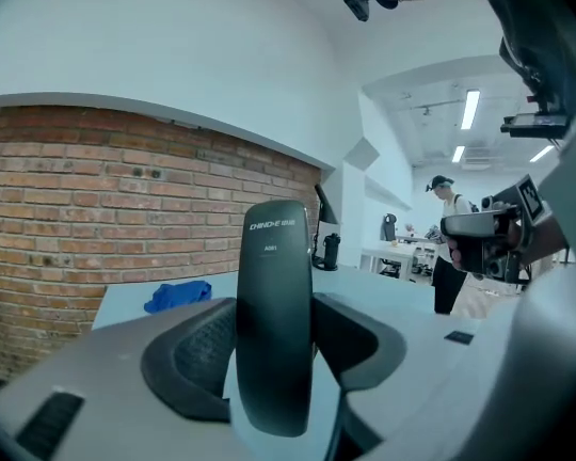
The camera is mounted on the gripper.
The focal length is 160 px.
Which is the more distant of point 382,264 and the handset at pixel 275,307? point 382,264
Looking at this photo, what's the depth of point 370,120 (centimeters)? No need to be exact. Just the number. 102
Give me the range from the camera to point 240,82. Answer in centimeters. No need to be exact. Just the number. 51
